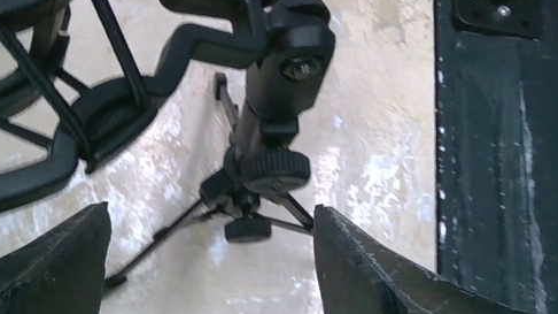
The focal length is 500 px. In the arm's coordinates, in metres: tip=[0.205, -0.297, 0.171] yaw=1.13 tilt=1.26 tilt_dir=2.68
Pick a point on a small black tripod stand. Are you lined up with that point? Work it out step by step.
Small black tripod stand: at (264, 170)
Where the gripper would land, going straight down: (202, 286)
Offset right in the image: about 0.016 m
Offset up in the image: about 0.013 m
Image right, in the arm's axes = (cos(yaw), sin(yaw)) = (cos(1.13), sin(1.13)) = (0.427, 0.904)
Image up, in the arm's axes = (-sin(yaw), cos(yaw)) = (-0.904, 0.427)
Move = offset right * image right + offset up * image up = 0.016 * (0.427, 0.904) + 0.013 * (-0.904, 0.427) = (-0.005, 0.020) m
Goal = tip + move = (0.205, -0.297) + (-0.005, 0.020) = (0.200, -0.277) m
Distance to move = sqrt((-0.005)^2 + 0.020^2) = 0.021 m
Lined up (within 0.02 m)? 0.021 >= 0.02, so no
